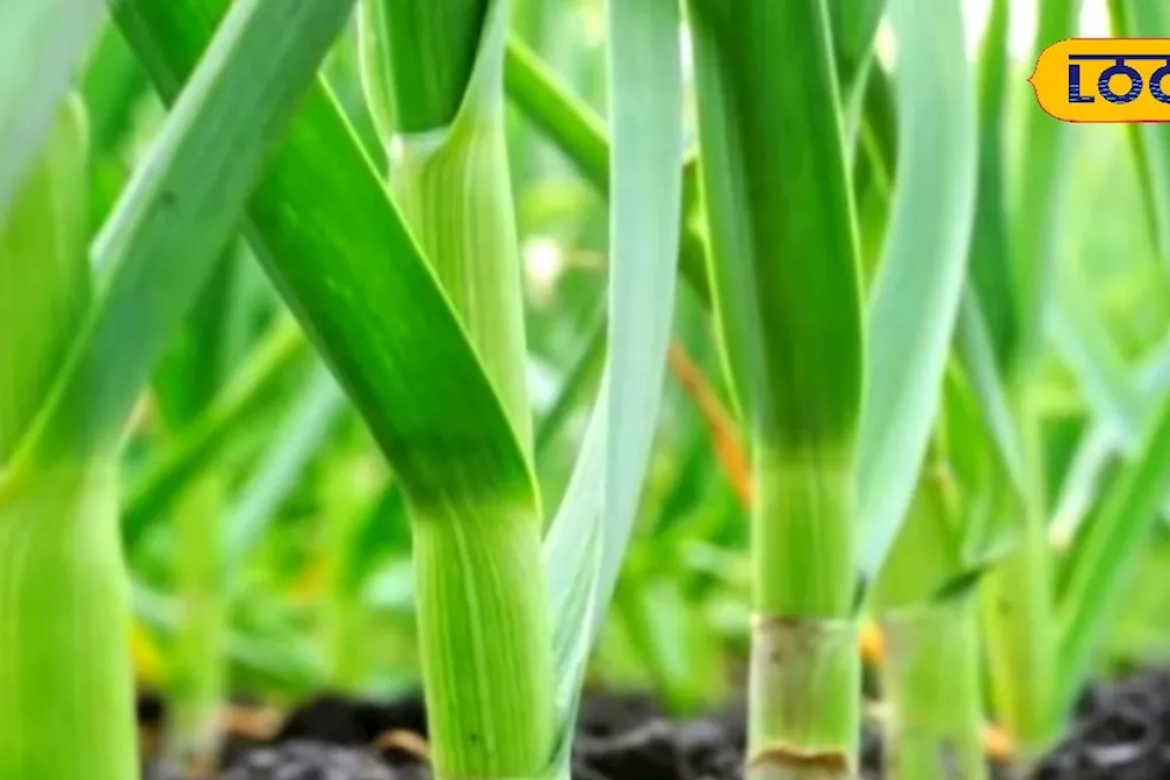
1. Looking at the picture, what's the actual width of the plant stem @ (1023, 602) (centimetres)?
~2.1 cm
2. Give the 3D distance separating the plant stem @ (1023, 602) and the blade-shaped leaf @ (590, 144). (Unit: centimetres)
~20.1 cm
